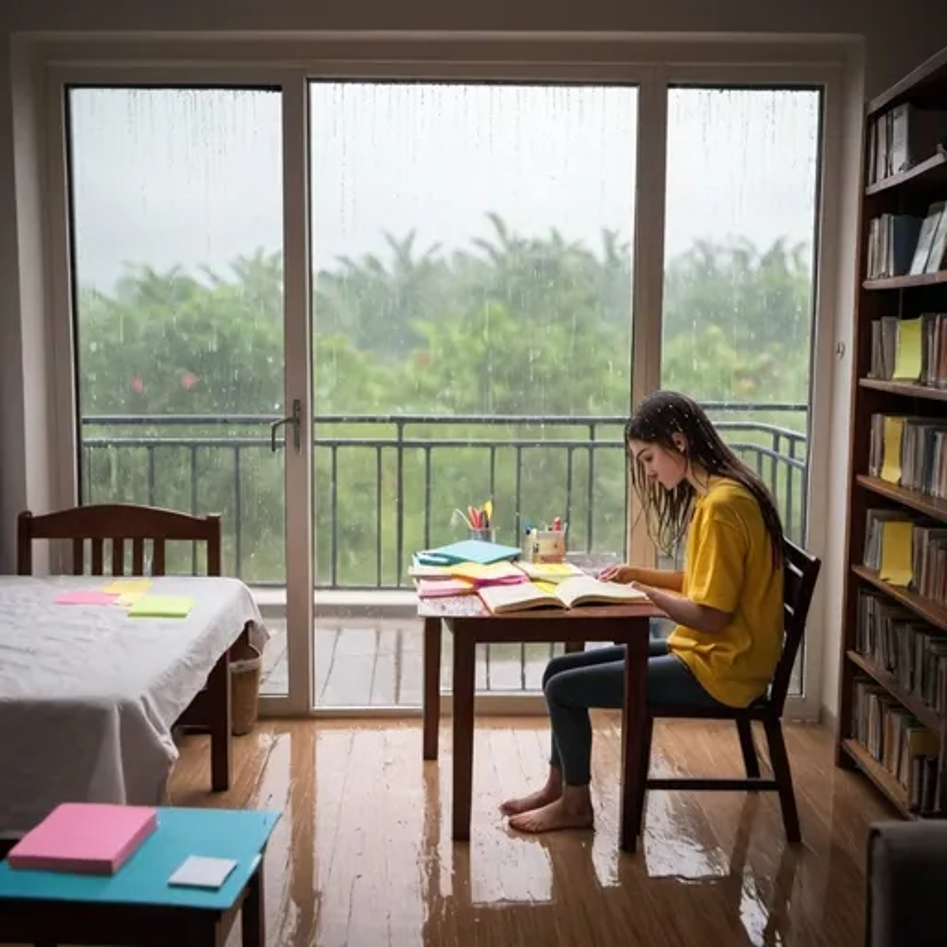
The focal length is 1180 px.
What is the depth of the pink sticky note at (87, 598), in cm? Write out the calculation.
Edge pixels: (58, 596), (118, 597)
Physical size ≈ 15.6 cm
Size in pixels = √((118 - 58)² + (597 - 596)²) = 60 px
Distance = focal length · physical size / size in pixels = 1180 · 15.6 / 60 = 306.8 cm
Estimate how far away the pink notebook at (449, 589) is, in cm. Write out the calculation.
Edge pixels: (416, 589), (474, 587)
Physical size ≈ 14.4 cm
Size in pixels = √((474 - 416)² + (589 - 587)²) = 58 px
Distance = focal length · physical size / size in pixels = 1180 · 14.4 / 58 = 293.0 cm
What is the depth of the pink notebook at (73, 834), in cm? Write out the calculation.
Edge pixels: (9, 863), (155, 811)
Physical size ≈ 23.9 cm
Size in pixels = √((155 - 9)² + (863 - 811)²) = 155 px
Distance = focal length · physical size / size in pixels = 1180 · 23.9 / 155 = 181.9 cm
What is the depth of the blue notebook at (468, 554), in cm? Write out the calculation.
Edge pixels: (416, 554), (520, 551)
Physical size ≈ 28.7 cm
Size in pixels = √((520 - 416)² + (554 - 551)²) = 104 px
Distance = focal length · physical size / size in pixels = 1180 · 28.7 / 104 = 325.6 cm
